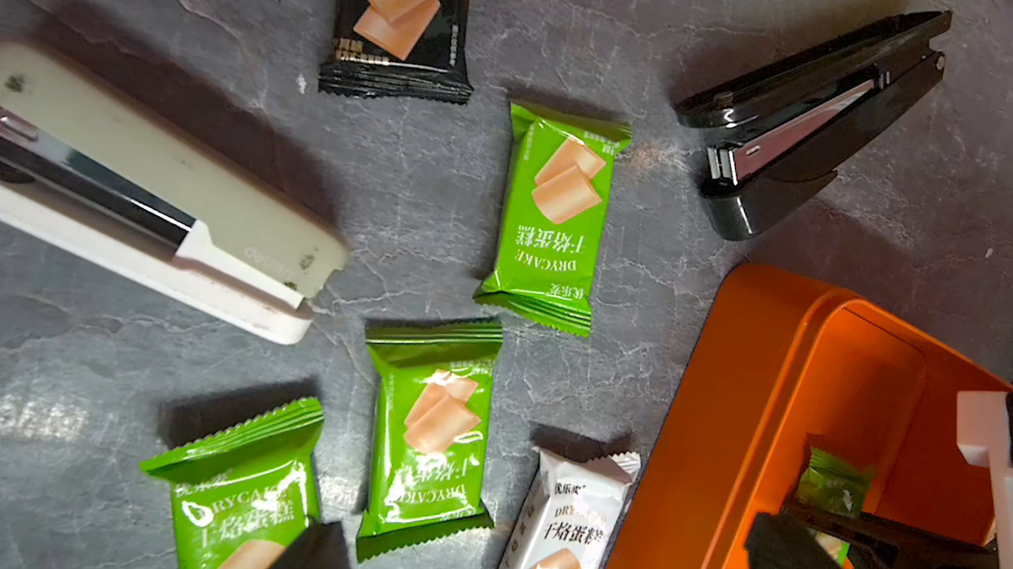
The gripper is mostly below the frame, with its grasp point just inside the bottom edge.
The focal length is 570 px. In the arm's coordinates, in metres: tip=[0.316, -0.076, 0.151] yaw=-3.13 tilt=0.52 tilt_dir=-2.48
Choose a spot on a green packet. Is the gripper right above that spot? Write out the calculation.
Green packet: pixel (435, 360)
Spot straight below the gripper: (402, 309)
Offset right in the picture ≈ 0.009 m
Offset up in the picture ≈ -0.017 m
Picture right, in the arm's axes = (cos(yaw), sin(yaw)) = (cos(-3.13), sin(-3.13)) = (-1.000, -0.012)
Picture up, in the arm's axes = (-sin(yaw), cos(yaw)) = (0.012, -1.000)
Move = offset right × picture right + offset up × picture up = 0.009 × (-1.000, -0.012) + (-0.017) × (0.012, -1.000) = (-0.009, 0.017) m
Target = tip + move = (0.316, -0.076) + (-0.009, 0.017) = (0.307, -0.059) m
Distance to move = √((-0.009)² + 0.017²) = 0.019 m
Lined up (within 0.02 m)? 0.019 < 0.02, so yes
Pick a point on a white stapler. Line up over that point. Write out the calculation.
White stapler: pixel (82, 171)
Spot straight below the gripper: (402, 309)
Offset right in the picture ≈ -0.088 m
Offset up in the picture ≈ 0.054 m
Picture right, in the arm's axes = (cos(yaw), sin(yaw)) = (cos(-3.13), sin(-3.13)) = (-1.000, -0.012)
Picture up, in the arm's axes = (-sin(yaw), cos(yaw)) = (0.012, -1.000)
Move = offset right × picture right + offset up × picture up = -0.088 × (-1.000, -0.012) + 0.054 × (0.012, -1.000) = (0.089, -0.053) m
Target = tip + move = (0.316, -0.076) + (0.089, -0.053) = (0.405, -0.129) m
Distance to move = √(0.089² + (-0.053)²) = 0.104 m
Lined up before moving (within 0.02 m)? 0.104 ≥ 0.02, so no
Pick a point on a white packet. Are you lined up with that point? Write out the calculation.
White packet: pixel (570, 514)
Spot straight below the gripper: (402, 309)
Offset right in the picture ≈ 0.065 m
Offset up in the picture ≈ -0.093 m
Picture right, in the arm's axes = (cos(yaw), sin(yaw)) = (cos(-3.13), sin(-3.13)) = (-1.000, -0.012)
Picture up, in the arm's axes = (-sin(yaw), cos(yaw)) = (0.012, -1.000)
Move = offset right × picture right + offset up × picture up = 0.065 × (-1.000, -0.012) + (-0.093) × (0.012, -1.000) = (-0.066, 0.092) m
Target = tip + move = (0.316, -0.076) + (-0.066, 0.092) = (0.250, 0.016) m
Distance to move = √((-0.066)² + 0.092²) = 0.113 m
Lined up (within 0.02 m)? 0.113 ≥ 0.02, so no
